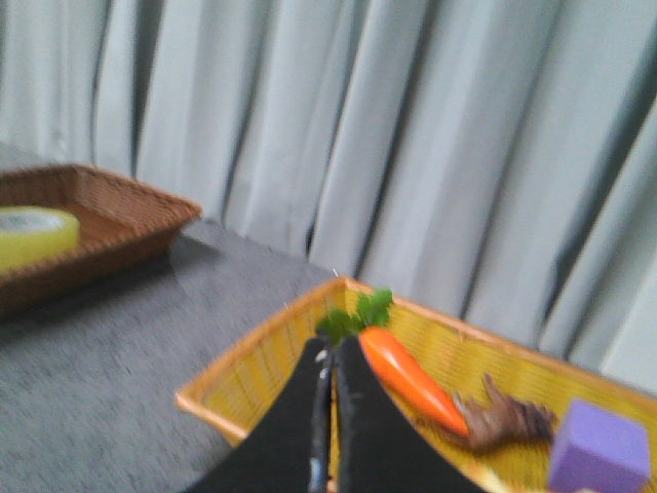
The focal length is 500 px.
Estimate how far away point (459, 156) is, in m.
0.638
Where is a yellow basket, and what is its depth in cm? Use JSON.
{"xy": [236, 389], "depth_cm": 39.8}
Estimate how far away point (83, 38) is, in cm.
81.4
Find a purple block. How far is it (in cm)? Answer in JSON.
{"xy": [601, 452], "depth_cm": 39.0}
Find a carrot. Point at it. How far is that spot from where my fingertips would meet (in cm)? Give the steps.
Where the fingertips would meet: pixel (335, 372), depth ≈ 11.7 cm
Carrot: pixel (391, 362), depth ≈ 49.0 cm
Ahead = object depth − fingertip depth = 49.0 − 11.7 = 37.3 cm
Right of the fingertips ≈ 5.7 cm
Down from the fingertips ≈ 9.1 cm
Straight-line distance = √(ahead² + right² + down²) = √(37.3² + 5.7² + 9.1²) = 38.8 cm
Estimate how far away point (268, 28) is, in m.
0.736
